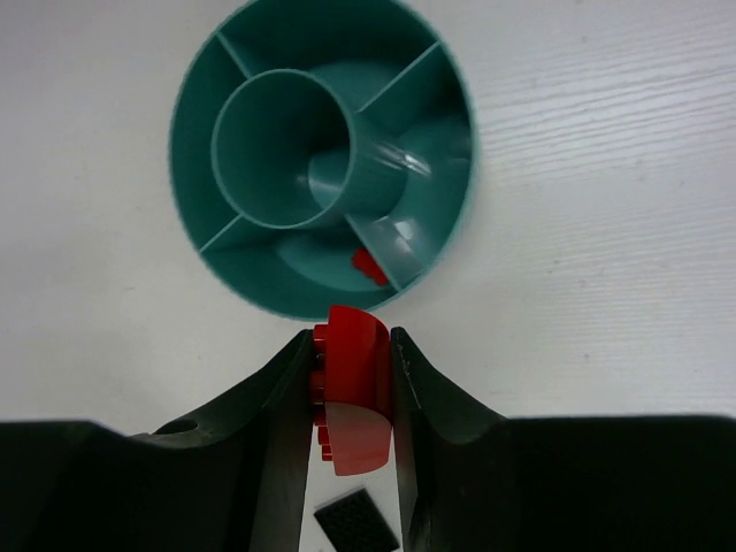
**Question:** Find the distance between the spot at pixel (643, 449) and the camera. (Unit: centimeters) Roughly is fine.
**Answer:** Roughly 3 centimeters from the viewpoint.

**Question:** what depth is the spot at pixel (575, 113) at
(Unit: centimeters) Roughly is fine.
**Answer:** 25 centimeters.

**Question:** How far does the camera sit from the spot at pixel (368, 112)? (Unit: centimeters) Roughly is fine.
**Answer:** Close to 20 centimeters.

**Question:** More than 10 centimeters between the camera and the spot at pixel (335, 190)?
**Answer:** yep

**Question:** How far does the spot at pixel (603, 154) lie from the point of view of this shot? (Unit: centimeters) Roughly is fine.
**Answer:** Estimated at 25 centimeters.

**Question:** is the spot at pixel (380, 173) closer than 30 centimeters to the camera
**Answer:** yep

